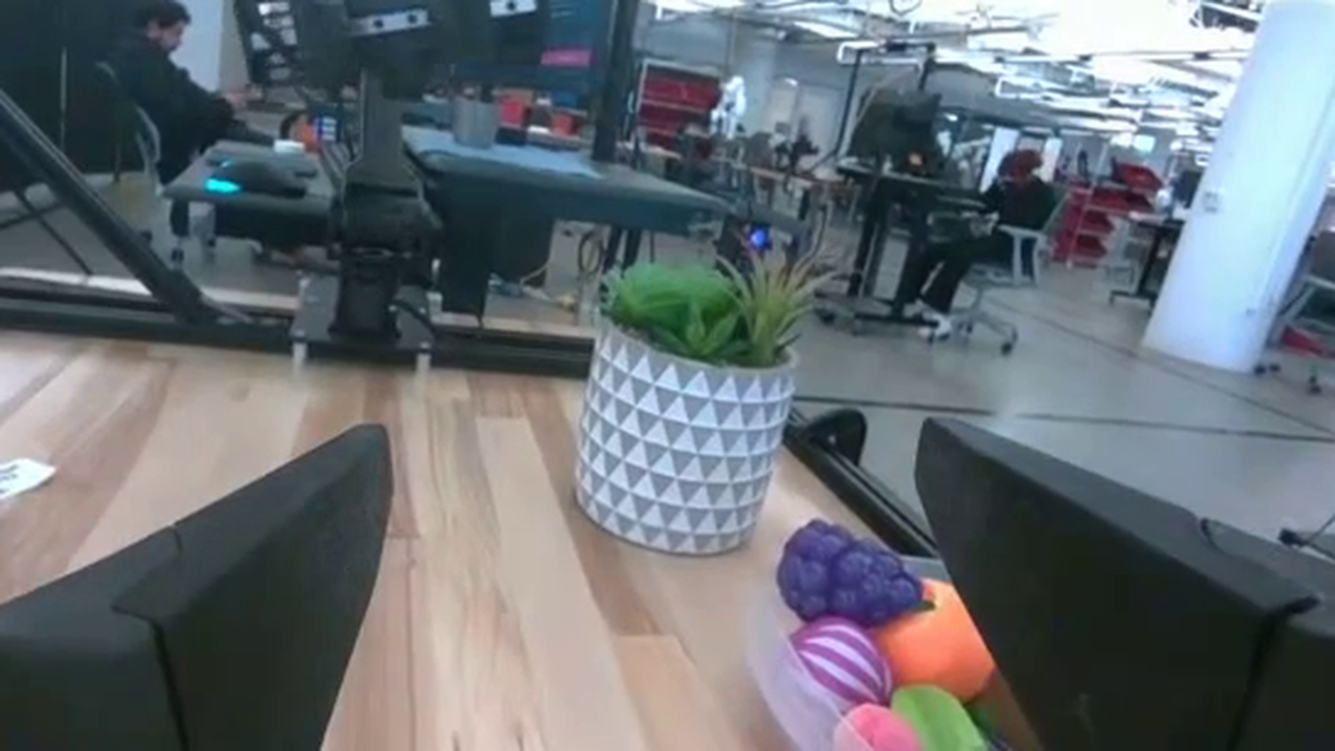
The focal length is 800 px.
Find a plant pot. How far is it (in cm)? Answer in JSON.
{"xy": [685, 418], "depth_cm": 46.5}
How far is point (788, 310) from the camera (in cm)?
49.2
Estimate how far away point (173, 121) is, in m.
3.390
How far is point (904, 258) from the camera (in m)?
4.769
